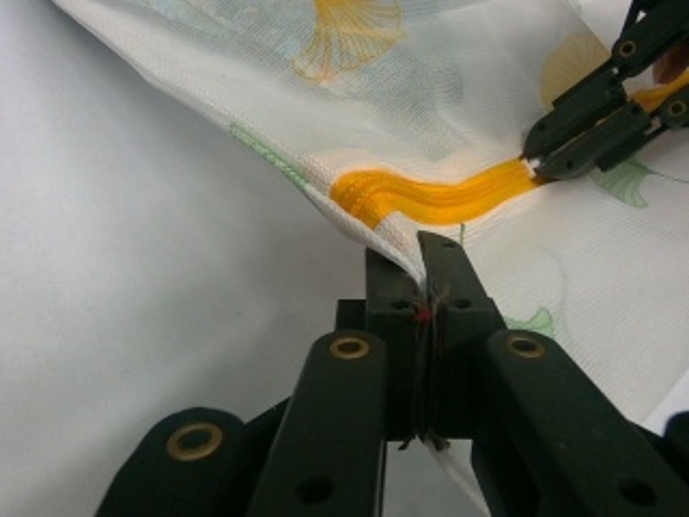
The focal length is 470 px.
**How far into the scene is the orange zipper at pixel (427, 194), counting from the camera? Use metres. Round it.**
~0.17 m

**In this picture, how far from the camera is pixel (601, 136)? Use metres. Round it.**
~0.18 m

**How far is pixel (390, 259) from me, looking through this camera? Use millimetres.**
~100 mm

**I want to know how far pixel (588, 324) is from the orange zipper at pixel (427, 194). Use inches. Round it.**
~3 in

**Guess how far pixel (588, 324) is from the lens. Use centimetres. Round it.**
~16 cm

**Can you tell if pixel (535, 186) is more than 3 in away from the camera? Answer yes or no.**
Yes

